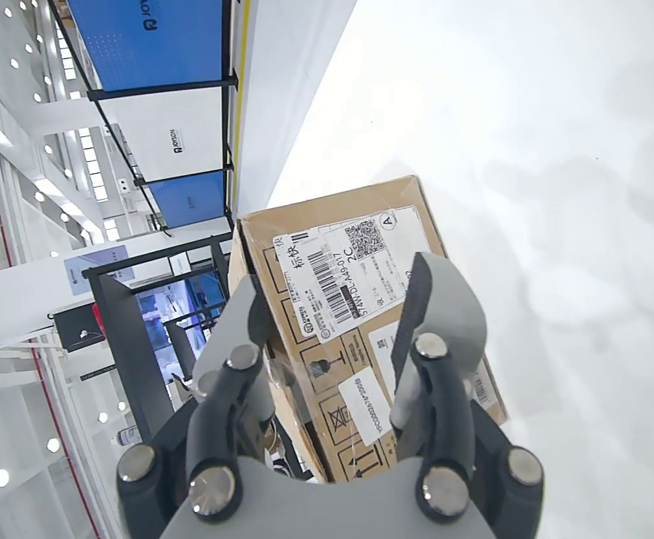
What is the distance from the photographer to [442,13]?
19.9cm

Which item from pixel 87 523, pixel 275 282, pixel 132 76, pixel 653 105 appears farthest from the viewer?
pixel 87 523

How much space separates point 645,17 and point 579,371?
7.89 inches

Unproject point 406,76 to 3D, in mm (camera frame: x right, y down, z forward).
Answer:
(65, -159, 250)

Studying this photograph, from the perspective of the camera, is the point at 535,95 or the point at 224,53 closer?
the point at 535,95

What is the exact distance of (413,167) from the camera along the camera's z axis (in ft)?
0.923

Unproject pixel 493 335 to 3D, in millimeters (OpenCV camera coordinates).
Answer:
(140, 58, 260)

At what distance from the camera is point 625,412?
6.93 inches

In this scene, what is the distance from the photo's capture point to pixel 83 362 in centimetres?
481.9

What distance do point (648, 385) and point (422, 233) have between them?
0.180m

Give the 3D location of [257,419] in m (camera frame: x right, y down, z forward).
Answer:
(-0.019, 0.040, 0.084)

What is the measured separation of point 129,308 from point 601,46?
1167mm

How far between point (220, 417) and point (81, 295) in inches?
164.68

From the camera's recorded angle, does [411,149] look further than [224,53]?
No

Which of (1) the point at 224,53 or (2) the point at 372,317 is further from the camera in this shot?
(1) the point at 224,53

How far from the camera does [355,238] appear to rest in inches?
10.13

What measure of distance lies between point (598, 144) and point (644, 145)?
21mm

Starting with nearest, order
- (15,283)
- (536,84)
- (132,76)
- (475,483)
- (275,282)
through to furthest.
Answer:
(475,483)
(536,84)
(275,282)
(132,76)
(15,283)

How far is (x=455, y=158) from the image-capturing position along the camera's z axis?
9.22 inches

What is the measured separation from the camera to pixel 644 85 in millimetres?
120

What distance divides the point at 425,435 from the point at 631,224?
0.163 metres

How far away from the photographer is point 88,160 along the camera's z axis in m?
5.236

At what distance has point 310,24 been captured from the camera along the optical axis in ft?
4.764
